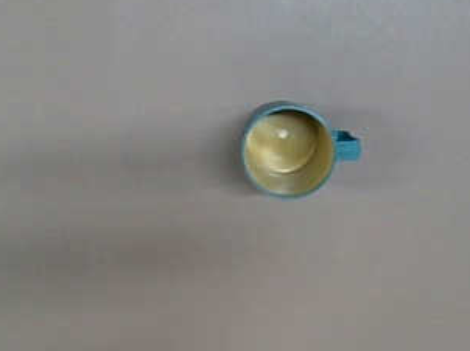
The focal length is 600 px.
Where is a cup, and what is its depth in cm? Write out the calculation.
Position in the image: (290, 149)
Edges: (269, 193), (318, 115)
Span in the image = √((318 − 269)² + (193 − 115)²) = 92 px
Real span ≈ 9.0 cm
Distance from the camera = focal length × real span ÷ span in the image = 600 × 9.0 ÷ 92 = 58.7 cm
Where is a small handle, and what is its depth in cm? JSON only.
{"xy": [347, 146], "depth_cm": 57.2}
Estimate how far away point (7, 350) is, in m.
0.656
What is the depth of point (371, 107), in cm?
60.9
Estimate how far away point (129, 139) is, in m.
0.610
